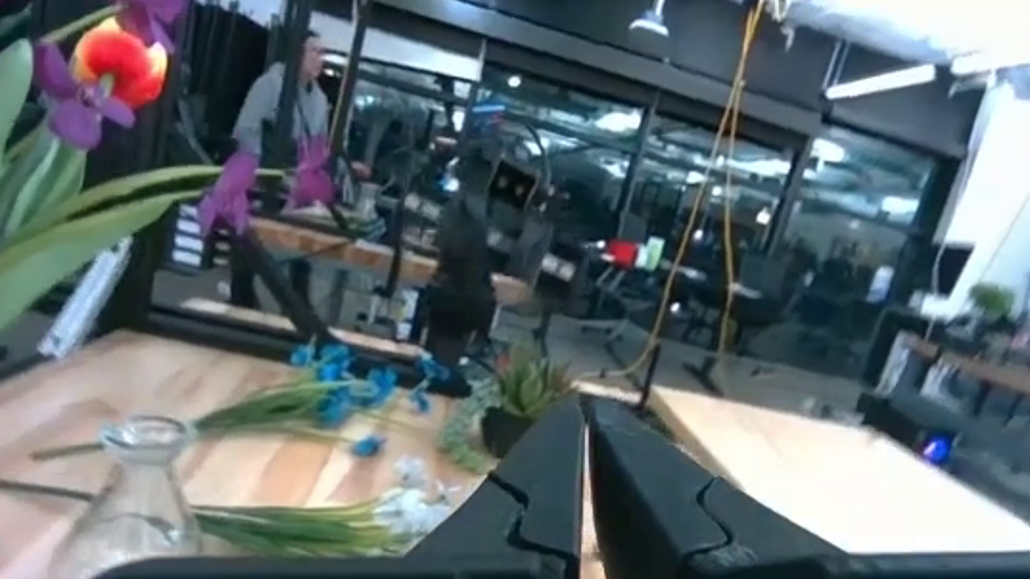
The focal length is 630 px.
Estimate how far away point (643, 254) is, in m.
4.015
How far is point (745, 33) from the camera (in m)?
4.055
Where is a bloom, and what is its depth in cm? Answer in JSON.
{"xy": [85, 106], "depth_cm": 20.6}
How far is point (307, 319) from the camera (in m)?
0.726
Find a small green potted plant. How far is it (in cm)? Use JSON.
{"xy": [532, 378], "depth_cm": 58.3}
